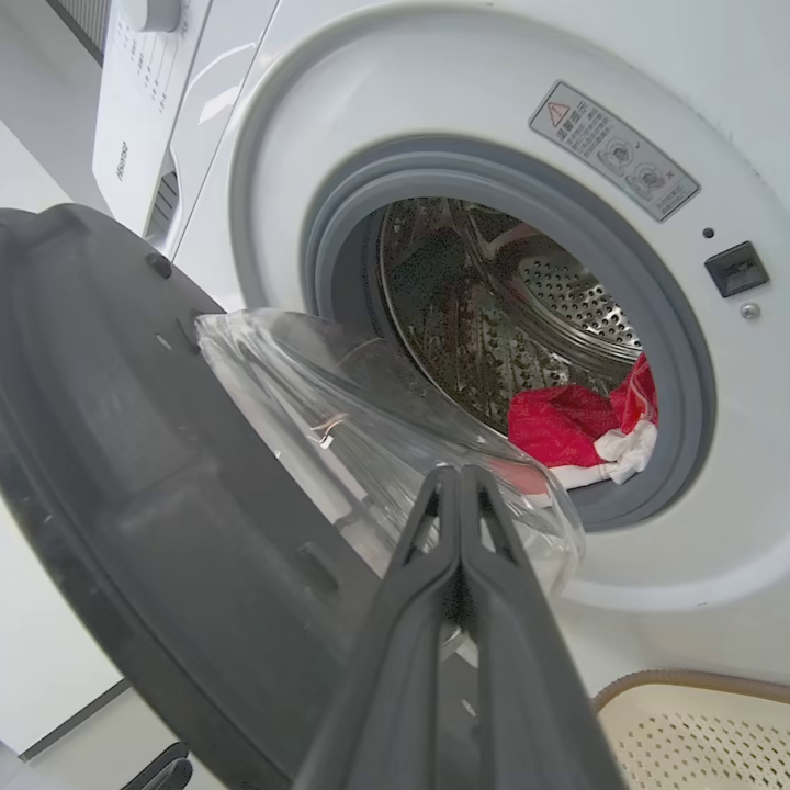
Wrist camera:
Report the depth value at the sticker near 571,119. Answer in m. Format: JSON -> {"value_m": 0.26}
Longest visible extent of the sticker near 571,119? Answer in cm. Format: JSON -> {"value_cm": 8}
